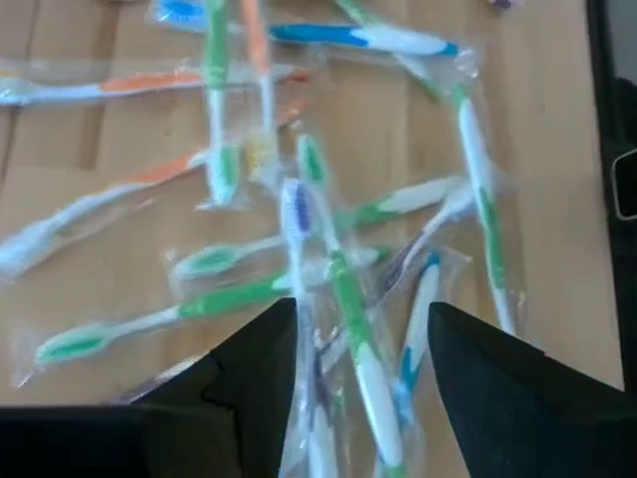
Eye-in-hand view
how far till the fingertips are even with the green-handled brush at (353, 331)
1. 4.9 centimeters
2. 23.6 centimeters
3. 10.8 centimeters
3. 10.8 centimeters
